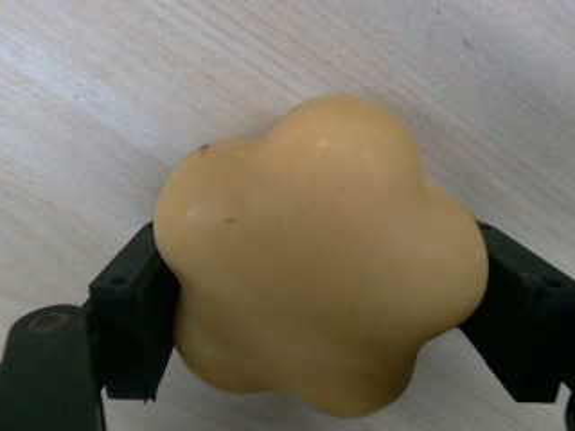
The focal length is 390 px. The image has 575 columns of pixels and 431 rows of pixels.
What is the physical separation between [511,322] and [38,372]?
7.8 cm

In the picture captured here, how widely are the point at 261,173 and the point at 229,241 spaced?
0.51 inches

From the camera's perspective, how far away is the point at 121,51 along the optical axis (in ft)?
0.303

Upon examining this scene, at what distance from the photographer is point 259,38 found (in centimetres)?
9.1

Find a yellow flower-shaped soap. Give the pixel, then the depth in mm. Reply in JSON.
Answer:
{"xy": [317, 257], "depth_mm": 65}

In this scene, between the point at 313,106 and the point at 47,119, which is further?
the point at 47,119

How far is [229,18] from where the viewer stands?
0.090 m

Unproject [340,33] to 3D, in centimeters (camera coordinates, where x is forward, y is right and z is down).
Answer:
(9.1, 1.2, -4.2)

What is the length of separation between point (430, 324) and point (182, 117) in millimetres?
73

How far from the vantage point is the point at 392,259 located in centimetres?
6.5

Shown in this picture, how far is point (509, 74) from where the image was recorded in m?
0.093

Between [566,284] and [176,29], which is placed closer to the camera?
[566,284]

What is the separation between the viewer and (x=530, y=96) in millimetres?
94

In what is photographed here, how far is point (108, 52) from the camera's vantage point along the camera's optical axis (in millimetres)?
92

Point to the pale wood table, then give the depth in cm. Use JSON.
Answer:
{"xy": [35, 108], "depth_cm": 9.6}

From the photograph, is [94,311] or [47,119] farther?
[47,119]

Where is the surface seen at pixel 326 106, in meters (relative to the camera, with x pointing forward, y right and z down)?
(0.066, 0.007, -0.018)

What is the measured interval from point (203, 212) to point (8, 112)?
0.069 m

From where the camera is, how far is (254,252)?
2.63 inches
